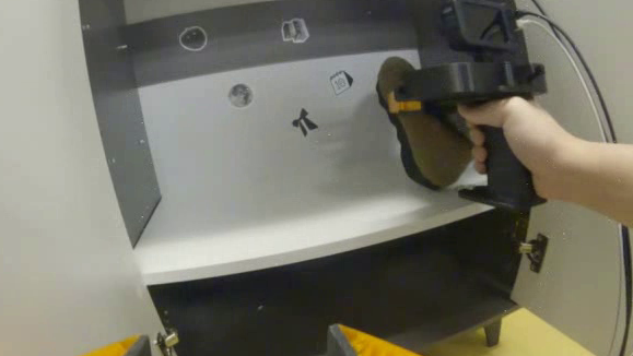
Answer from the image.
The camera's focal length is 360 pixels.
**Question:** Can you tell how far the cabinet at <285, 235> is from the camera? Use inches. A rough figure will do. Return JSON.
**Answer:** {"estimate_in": 14}

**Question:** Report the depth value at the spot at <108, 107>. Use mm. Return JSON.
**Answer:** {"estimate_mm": 327}

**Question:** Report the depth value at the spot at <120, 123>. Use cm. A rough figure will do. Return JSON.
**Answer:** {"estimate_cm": 37}

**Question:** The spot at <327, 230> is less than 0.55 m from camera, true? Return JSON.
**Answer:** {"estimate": true}

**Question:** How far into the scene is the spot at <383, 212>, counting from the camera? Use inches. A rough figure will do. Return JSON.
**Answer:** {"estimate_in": 15}

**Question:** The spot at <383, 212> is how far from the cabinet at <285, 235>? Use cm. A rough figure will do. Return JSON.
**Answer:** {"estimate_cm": 11}

